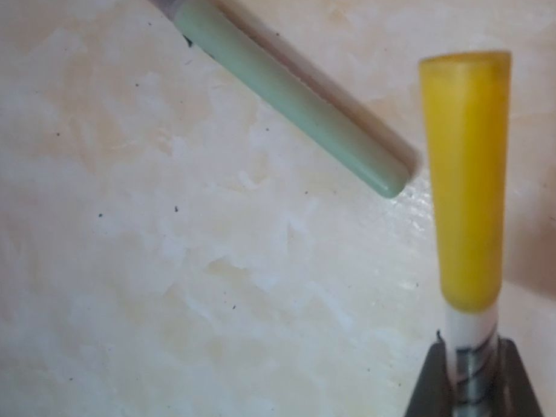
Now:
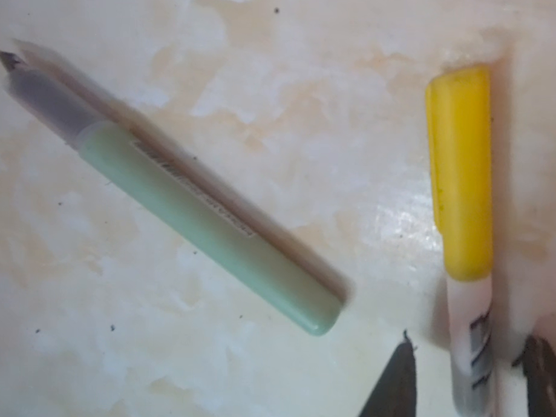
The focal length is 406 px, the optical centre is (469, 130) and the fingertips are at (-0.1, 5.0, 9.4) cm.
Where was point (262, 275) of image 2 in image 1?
[339, 139]
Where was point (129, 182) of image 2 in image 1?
[219, 50]
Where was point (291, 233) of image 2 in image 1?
[365, 106]
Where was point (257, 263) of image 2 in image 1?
[335, 128]
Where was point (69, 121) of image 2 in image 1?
out of view
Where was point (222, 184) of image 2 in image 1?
[301, 60]
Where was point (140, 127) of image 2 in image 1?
[226, 5]
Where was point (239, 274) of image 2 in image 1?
[318, 138]
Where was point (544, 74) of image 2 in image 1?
out of view
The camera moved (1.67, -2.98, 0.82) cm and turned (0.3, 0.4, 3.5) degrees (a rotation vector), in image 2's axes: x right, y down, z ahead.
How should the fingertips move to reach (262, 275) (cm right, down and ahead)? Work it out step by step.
Same point in image 1: (339, 139)
Lens distortion: small
Corrected for the turn = (339, 139) rotated by (-0.3, -0.4, -3.5) degrees = (337, 149)
Shift in y = 149 - 275 = -126 px
Pixels from centre = 149 - 130 = 19 px
Depth = (focal length * move down - pixels from centre * move ahead) / shift = (406 * (-2.98) - 19 * 0.82) / (-126) = (-1209.88 - 15.58) / (-126) = -1225.46 / (-126) = 9.7 cm
Right of the camera ~ -5.0 cm
Down from the camera ~ 3.3 cm
Offset = (right, down, depth) - fingertips = (-5.0, 3.3, 9.7) - (-0.1, 5.0, 9.4) = (-4.9, -1.7, 0.3) cm
Would the fingertips close on that exact spot? maybe
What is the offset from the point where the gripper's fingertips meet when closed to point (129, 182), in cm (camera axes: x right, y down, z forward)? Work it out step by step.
Same point in image 1: (219, 50)
Lens distortion: small
Corrected for the turn = (219, 50) rotated by (-0.3, -0.4, -3.5) degrees = (211, 67)
Shift in y = 67 - 182 = -115 px
Pixels from centre = 67 - 130 = -63 px
Depth = (focal length * move down - pixels from centre * move ahead) / shift = (406 * (-2.98) - (-63) * 0.82) / (-115) = (-1209.88 - (-51.66)) / (-115) = -1158.22 / (-115) = 10.1 cm
Right of the camera = (x - centre x) * depth / focal length = (129 - 469) * 10.1 / 406 = -8.5 cm
Down from the camera = (y - centre y) * depth / focal length = (182 - 130) * 10.1 / 406 = 1.3 cm
Offset = (right, down, depth) - fingertips = (-8.5, 1.3, 10.1) - (-0.1, 5.0, 9.4) = (-8.4, -3.7, 0.7) cm
Would the fingertips close on that exact spot? no
